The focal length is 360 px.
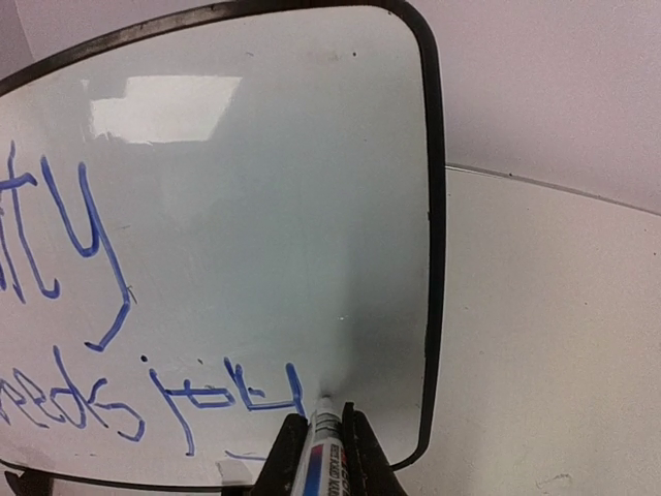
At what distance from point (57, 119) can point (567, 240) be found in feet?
1.285

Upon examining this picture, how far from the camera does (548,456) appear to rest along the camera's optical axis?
0.172 meters

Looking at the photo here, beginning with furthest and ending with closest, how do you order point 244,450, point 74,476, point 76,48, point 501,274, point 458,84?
point 458,84 > point 501,274 > point 74,476 > point 244,450 > point 76,48

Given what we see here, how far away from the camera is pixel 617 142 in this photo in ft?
1.025

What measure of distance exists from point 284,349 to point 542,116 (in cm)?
39.0

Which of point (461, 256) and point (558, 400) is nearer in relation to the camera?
point (558, 400)

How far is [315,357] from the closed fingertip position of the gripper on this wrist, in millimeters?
33

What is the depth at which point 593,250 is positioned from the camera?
0.286 meters

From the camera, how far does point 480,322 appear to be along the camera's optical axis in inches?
9.71

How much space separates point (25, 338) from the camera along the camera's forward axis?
0.121 m

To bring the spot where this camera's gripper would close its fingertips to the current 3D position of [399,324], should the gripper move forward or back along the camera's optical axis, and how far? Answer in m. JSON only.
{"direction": "forward", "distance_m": 0.026}

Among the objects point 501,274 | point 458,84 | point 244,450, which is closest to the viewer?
point 244,450

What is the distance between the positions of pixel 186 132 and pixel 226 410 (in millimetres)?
108

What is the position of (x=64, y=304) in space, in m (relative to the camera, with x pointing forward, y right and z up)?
(0.115, -0.103, -0.021)

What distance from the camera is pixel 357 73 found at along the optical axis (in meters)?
0.090

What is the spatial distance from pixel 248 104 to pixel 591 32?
37.9 centimetres

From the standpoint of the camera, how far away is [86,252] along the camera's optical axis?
10.7 cm

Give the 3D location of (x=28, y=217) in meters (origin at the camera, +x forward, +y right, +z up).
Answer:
(0.101, -0.110, 0.013)

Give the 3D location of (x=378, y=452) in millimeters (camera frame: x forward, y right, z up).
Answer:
(73, 13, -46)

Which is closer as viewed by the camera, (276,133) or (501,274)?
(276,133)

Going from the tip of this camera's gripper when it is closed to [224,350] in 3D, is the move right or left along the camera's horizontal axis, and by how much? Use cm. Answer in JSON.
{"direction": "left", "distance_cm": 3.8}

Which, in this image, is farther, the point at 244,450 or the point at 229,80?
the point at 244,450

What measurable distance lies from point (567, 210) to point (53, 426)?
479mm

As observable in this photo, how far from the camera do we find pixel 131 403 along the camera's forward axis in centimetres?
13.3

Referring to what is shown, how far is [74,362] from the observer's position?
0.410ft

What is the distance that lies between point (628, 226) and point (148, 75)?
1.501ft

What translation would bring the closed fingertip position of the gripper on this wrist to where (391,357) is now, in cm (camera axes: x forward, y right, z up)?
(3.1, 2.3, 1.3)
